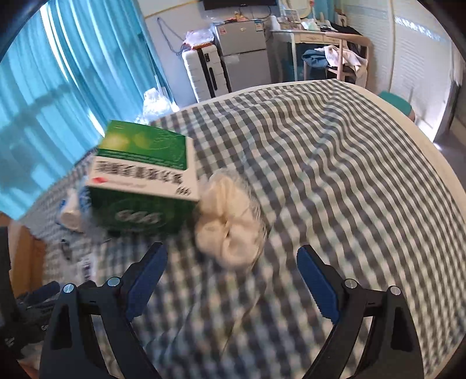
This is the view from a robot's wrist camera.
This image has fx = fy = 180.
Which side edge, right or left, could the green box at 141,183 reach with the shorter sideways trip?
left
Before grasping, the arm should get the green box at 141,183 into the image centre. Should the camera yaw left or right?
left
